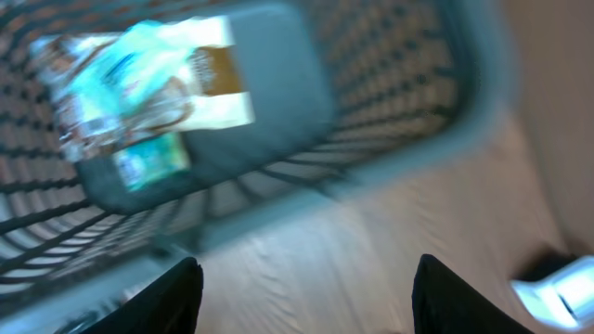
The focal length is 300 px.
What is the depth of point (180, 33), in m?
0.393
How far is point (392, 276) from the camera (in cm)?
50.7
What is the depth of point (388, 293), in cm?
50.5
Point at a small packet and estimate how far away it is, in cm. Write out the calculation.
Position in the image: (151, 160)
Endpoints: (119, 174), (183, 148)
Apparent span = sqrt((183 - 119)^2 + (174 - 148)^2) = 69 px
True span ≈ 8.0 cm
Distance from the camera = focal length * true span / apparent span = 300 * 8.0 / 69 = 34.8 cm
